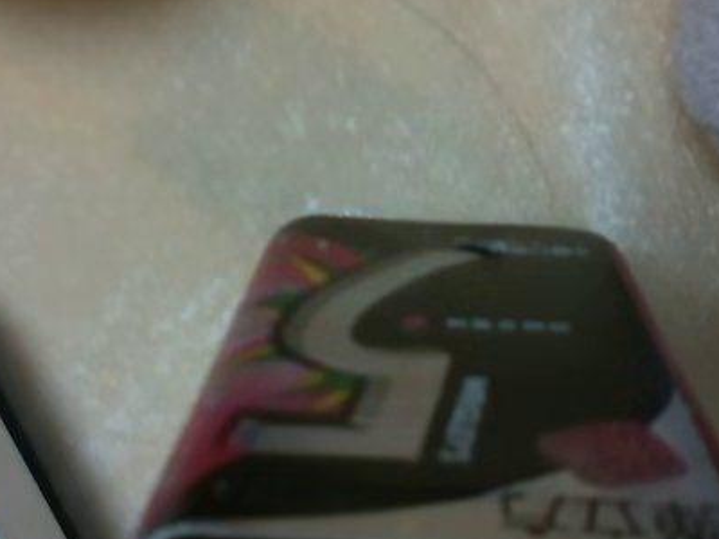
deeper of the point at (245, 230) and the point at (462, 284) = point at (245, 230)
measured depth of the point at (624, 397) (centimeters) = 9
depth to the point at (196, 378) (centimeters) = 17
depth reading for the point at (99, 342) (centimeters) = 17
